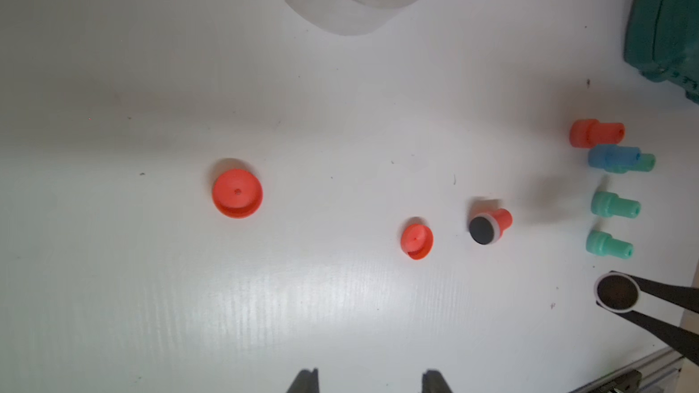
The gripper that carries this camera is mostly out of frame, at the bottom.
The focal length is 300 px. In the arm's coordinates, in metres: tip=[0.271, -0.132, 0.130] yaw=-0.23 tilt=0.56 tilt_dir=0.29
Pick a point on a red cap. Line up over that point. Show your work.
Red cap: at (236, 192)
Going straight down, the gripper lands at: (286, 265)
Offset right in the picture: about -0.026 m
Offset up in the picture: about 0.047 m
Picture right, in the arm's axes = (cos(yaw), sin(yaw)) = (cos(-0.23), sin(-0.23)) = (0.974, -0.228)
Picture up, in the arm's axes = (-sin(yaw), cos(yaw)) = (0.228, 0.974)
Move = offset right * picture right + offset up * picture up = -0.026 * (0.974, -0.228) + 0.047 * (0.228, 0.974) = (-0.015, 0.052) m
Goal = tip + move = (0.271, -0.132) + (-0.015, 0.052) = (0.256, -0.080) m
Length of the move = sqrt((-0.015)^2 + 0.052^2) = 0.054 m
Lined up before the move (within 0.02 m)? 0.054 >= 0.02, so no
